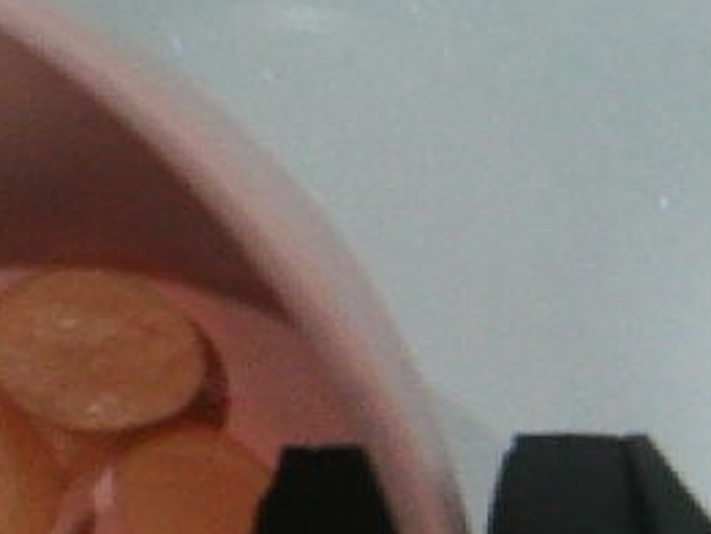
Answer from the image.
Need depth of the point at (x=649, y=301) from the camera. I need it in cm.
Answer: About 19.2cm
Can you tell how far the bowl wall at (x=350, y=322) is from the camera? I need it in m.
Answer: About 0.187m
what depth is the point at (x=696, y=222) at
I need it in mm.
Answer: About 189mm
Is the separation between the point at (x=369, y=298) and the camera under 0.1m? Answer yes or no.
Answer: No
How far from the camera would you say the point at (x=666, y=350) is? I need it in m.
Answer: About 0.193m
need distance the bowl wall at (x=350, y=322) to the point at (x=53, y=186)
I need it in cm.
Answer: About 5.2cm
